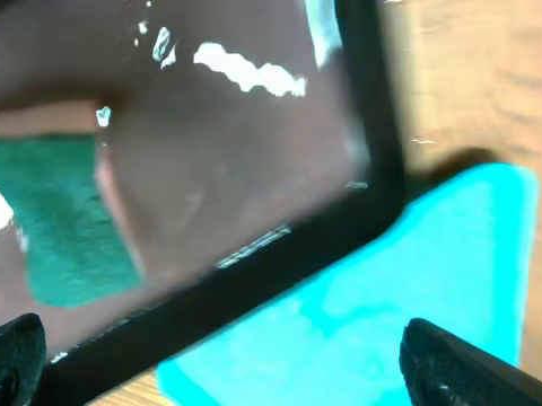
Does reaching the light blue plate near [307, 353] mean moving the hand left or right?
right
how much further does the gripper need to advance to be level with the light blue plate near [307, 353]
16 centimeters
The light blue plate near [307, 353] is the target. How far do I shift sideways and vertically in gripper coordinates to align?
right by 7 centimeters; down by 18 centimeters
